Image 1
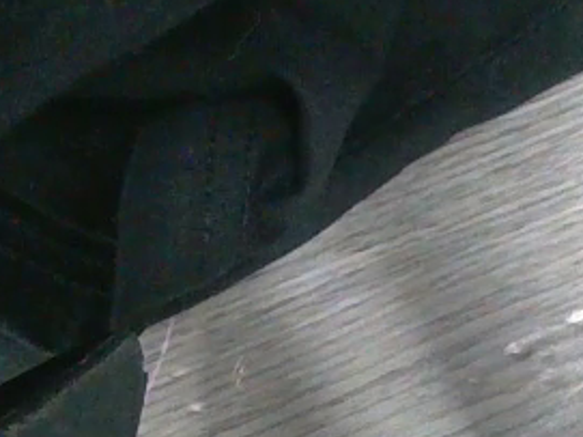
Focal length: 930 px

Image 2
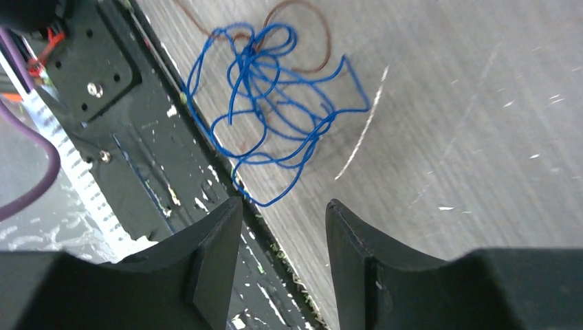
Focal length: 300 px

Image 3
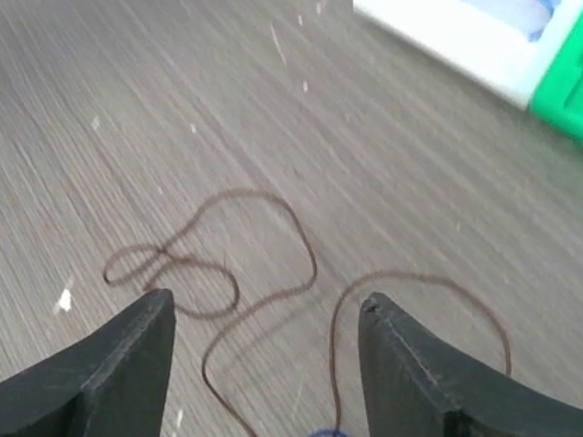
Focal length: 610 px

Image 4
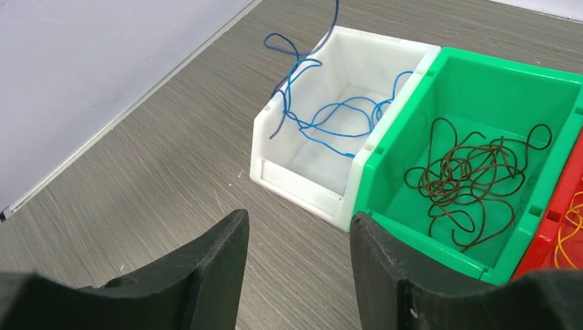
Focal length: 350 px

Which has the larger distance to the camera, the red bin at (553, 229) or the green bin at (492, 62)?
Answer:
green bin
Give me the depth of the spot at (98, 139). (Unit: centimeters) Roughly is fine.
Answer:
54
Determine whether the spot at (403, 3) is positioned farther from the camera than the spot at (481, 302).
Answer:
Yes.
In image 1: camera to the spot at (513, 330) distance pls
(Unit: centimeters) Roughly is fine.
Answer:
17
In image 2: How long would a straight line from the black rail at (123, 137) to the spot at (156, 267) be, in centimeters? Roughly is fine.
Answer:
21
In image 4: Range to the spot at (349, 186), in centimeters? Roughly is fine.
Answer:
29
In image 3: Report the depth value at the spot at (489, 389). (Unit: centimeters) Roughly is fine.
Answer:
8
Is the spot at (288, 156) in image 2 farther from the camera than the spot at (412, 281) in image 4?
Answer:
Yes.
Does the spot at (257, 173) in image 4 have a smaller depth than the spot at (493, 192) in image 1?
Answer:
No.
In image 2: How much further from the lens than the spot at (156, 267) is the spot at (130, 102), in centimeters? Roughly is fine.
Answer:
17
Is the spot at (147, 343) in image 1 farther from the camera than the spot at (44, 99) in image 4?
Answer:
No.
